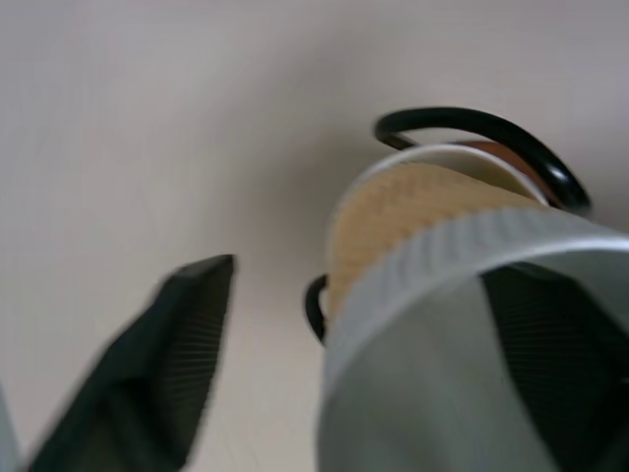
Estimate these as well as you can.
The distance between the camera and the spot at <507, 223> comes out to 0.08m.
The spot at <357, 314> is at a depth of 0.08m.
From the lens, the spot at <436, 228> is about 0.09m away.
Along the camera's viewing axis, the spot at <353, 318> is 0.08m out.
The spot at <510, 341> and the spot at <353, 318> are 0.04m apart.
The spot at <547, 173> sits 0.11m from the camera.
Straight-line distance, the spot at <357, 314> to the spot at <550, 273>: 0.04m.
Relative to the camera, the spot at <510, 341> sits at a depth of 0.09m.
